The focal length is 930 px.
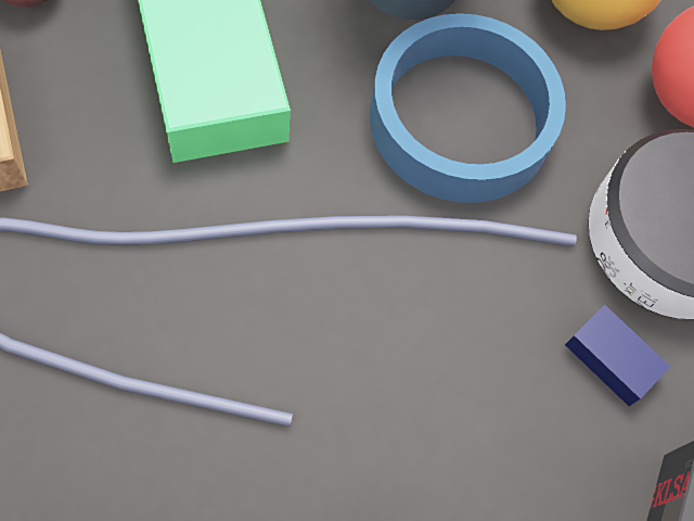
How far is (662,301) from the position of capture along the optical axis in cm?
41.2

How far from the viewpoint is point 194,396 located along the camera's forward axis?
1.283 feet

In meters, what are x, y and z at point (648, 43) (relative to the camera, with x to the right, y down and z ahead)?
(0.160, -0.114, 0.488)

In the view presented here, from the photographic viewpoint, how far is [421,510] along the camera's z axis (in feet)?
1.26

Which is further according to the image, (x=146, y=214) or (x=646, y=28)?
(x=646, y=28)

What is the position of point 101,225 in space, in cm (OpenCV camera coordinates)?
(-11.1, -1.6, 42.3)

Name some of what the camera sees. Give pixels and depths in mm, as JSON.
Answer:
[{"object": "can", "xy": [689, 224], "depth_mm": 408}]

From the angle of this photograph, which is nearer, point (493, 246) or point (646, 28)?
point (493, 246)

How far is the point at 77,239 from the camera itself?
416mm

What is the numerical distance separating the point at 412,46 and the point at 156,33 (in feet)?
0.40

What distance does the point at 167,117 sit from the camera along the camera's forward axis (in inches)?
16.24

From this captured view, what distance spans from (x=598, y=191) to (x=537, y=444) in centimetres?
12.4

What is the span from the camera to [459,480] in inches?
15.42

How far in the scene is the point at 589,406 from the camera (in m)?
0.41

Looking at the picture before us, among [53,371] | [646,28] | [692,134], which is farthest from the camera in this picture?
[646,28]

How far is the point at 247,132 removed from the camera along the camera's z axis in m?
0.43

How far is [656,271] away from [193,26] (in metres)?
0.24

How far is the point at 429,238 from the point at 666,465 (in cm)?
14.4
